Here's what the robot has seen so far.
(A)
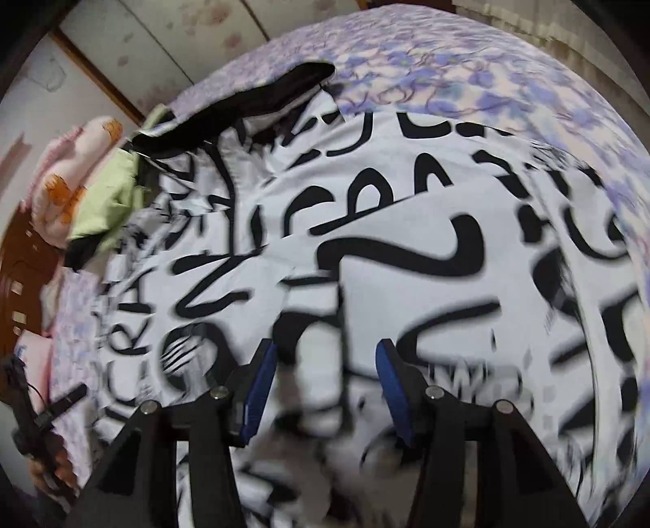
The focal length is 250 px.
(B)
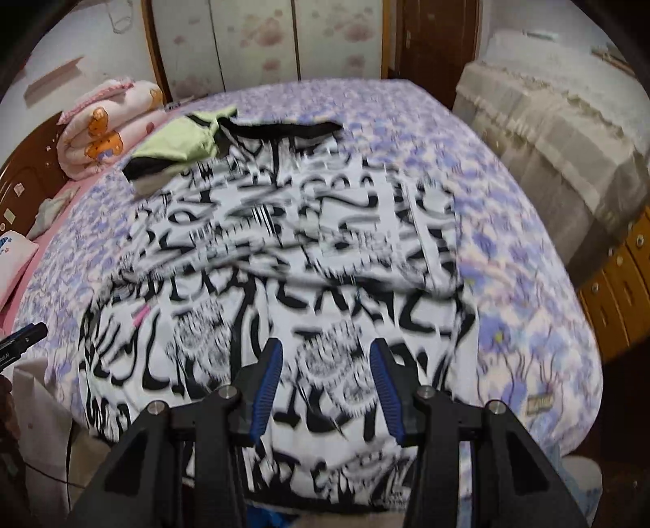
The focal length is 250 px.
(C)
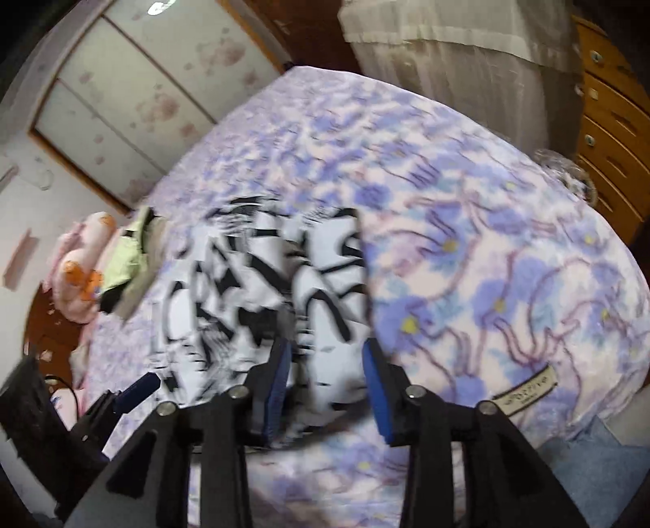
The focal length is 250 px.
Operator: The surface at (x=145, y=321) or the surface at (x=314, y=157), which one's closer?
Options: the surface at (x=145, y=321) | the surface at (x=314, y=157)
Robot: the surface at (x=314, y=157)
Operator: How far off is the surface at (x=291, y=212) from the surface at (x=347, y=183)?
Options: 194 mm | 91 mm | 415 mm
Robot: 91 mm
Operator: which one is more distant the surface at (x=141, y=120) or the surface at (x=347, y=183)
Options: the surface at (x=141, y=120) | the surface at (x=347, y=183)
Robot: the surface at (x=141, y=120)
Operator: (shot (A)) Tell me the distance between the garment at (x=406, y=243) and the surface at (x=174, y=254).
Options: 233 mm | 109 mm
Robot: 233 mm
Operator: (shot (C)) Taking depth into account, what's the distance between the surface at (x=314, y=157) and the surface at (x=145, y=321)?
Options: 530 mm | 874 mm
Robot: 530 mm
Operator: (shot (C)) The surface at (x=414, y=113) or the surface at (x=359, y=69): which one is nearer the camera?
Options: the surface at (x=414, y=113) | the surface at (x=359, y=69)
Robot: the surface at (x=414, y=113)
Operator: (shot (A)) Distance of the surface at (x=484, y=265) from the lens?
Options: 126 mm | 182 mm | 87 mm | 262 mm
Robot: 126 mm
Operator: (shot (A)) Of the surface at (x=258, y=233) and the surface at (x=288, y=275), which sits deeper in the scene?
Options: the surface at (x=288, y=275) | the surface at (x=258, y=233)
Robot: the surface at (x=258, y=233)
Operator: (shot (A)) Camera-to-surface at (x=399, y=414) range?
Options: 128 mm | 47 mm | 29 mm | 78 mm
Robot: 78 mm
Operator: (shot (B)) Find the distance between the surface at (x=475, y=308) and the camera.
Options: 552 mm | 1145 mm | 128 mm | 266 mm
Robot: 266 mm
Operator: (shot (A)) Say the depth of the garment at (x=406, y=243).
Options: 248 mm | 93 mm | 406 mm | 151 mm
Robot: 151 mm
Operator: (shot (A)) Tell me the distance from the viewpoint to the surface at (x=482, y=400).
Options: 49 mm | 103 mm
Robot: 103 mm
